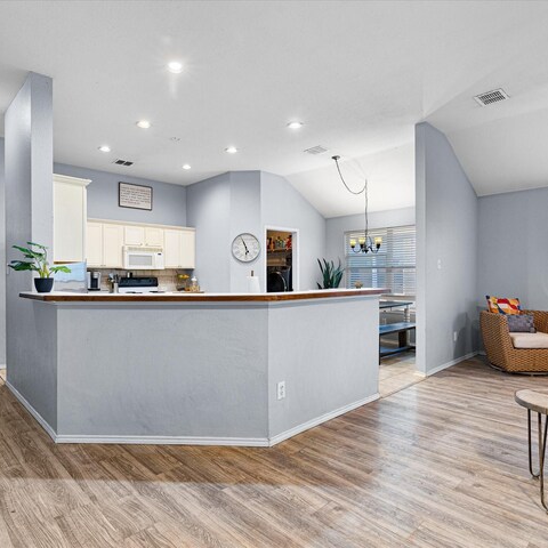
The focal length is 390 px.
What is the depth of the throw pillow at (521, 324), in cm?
482.0
